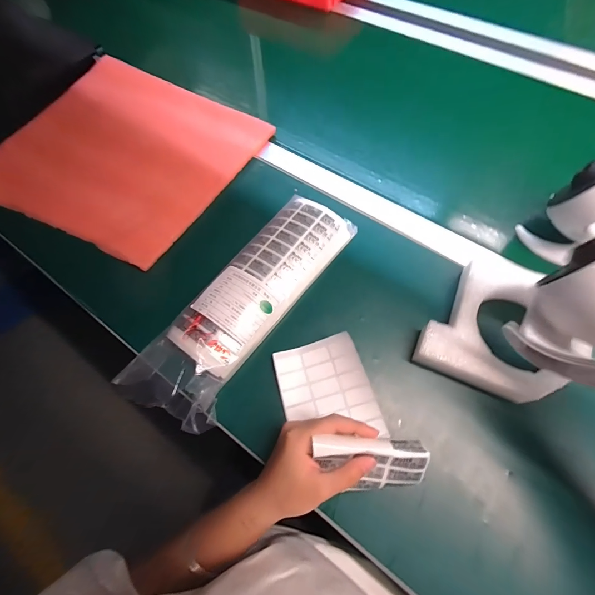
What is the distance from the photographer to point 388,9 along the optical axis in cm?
74.4

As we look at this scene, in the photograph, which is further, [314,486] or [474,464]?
[474,464]

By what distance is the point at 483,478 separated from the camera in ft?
1.09

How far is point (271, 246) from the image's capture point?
424mm

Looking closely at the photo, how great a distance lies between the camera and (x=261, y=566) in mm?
279

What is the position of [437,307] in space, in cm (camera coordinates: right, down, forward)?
(18.0, 1.3, 40.5)

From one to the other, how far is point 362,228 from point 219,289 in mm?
218

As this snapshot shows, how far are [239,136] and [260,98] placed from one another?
679mm

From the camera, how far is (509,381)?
0.33m

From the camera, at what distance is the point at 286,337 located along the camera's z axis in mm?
404

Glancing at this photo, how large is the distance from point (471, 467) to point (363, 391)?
5.30 inches

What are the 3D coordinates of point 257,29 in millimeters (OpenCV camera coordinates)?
(-109, -735, 865)

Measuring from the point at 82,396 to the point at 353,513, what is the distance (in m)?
1.56

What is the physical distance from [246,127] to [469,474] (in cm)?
58.6

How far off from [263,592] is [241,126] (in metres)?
0.60

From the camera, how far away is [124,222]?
1.399ft

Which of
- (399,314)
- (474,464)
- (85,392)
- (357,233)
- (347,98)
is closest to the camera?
(474,464)

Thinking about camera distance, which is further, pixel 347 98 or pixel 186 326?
pixel 347 98

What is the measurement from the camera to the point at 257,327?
1.263 ft

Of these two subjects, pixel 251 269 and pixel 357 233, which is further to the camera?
pixel 357 233

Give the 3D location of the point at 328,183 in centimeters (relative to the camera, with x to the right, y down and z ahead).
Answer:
(5.3, -19.5, 53.9)

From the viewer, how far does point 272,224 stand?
45.2 cm

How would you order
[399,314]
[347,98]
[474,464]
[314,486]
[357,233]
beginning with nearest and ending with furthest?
[314,486], [474,464], [399,314], [357,233], [347,98]
